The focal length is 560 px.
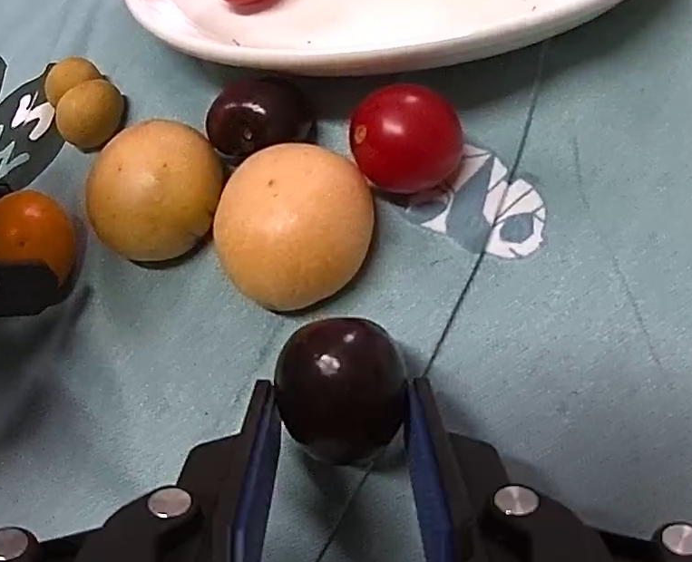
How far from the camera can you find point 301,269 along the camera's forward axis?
13.5cm

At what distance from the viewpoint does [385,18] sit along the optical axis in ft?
0.595

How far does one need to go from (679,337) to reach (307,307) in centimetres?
9.9

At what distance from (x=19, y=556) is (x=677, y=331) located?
0.146 metres

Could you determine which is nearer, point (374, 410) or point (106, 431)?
point (374, 410)

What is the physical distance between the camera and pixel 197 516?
0.078 m

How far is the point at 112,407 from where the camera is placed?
0.155m

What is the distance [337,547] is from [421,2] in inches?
6.92

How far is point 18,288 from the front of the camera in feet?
0.477

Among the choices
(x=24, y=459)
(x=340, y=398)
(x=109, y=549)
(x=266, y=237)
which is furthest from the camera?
(x=24, y=459)

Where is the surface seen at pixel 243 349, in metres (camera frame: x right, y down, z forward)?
(-0.028, 0.019, 0.151)

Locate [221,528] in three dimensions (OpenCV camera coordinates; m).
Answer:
(-0.019, 0.037, 0.077)

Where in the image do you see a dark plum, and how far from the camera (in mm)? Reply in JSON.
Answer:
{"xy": [342, 402], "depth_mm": 105}

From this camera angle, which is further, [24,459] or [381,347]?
[24,459]

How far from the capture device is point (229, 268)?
0.143m

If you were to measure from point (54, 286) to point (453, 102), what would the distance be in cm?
13.6

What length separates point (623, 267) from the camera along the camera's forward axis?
0.436ft

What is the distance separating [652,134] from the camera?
0.472 feet
